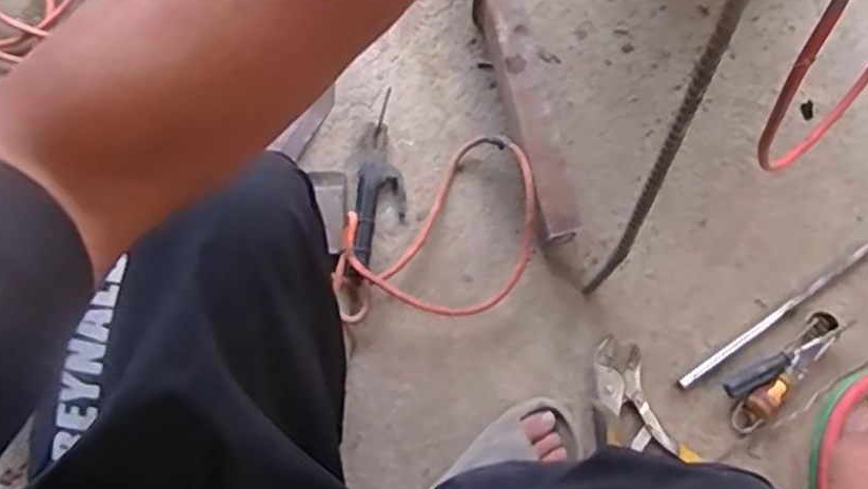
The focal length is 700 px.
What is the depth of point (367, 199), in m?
0.852
